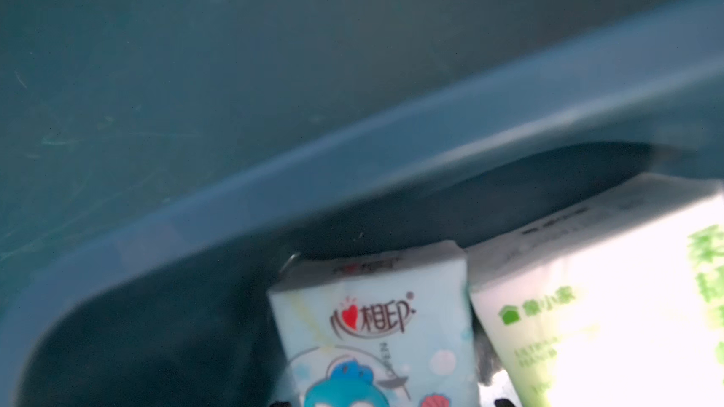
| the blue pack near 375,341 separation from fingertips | 1.0 inches. |
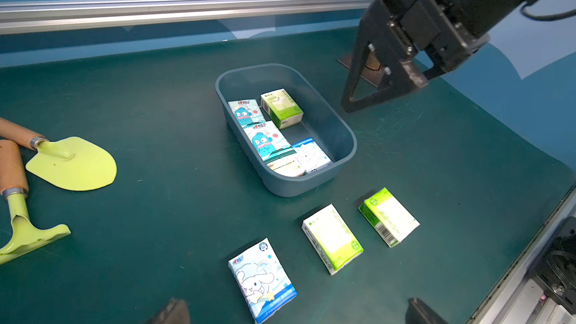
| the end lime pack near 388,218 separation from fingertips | 10.2 inches. |
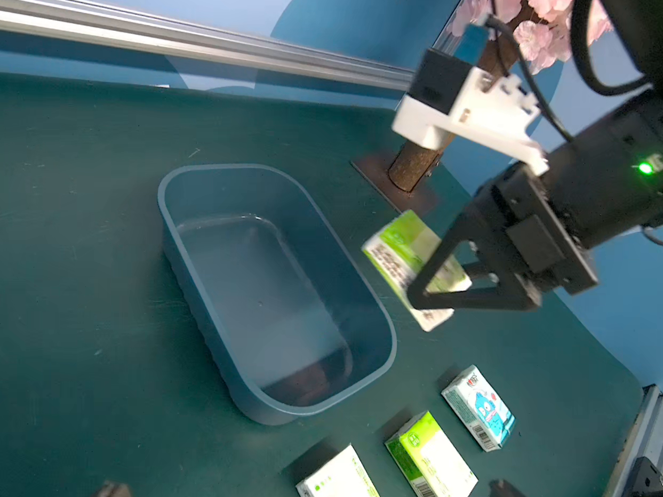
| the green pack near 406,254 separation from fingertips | 6.5 inches. |
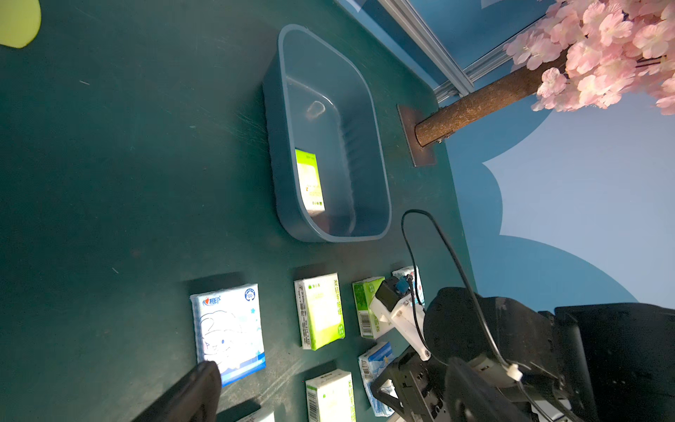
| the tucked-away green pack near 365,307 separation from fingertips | 9.5 inches. |
